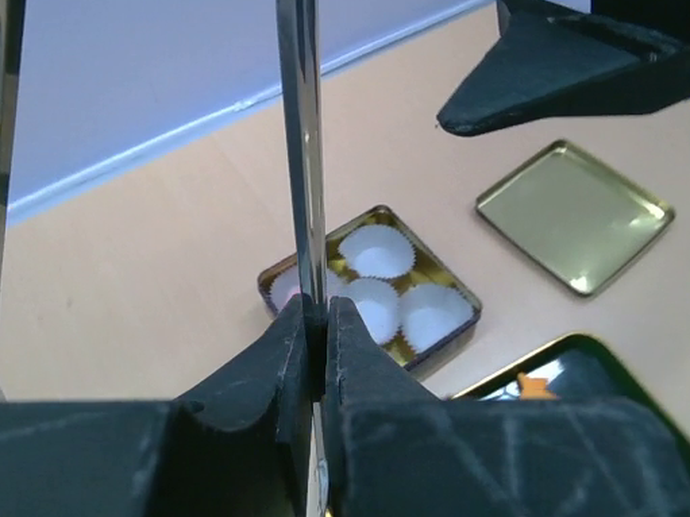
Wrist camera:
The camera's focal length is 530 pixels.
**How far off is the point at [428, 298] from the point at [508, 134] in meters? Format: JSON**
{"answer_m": 0.290}

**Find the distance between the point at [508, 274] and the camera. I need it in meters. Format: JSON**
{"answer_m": 0.589}

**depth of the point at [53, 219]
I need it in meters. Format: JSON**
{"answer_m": 0.665}

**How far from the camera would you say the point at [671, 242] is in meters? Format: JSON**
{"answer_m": 0.600}

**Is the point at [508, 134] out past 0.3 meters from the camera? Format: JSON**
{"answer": true}

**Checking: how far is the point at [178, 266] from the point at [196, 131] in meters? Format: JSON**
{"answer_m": 0.226}

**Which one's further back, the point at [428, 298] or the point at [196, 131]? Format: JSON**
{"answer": "point at [196, 131]"}

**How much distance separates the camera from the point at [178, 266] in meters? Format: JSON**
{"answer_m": 0.616}

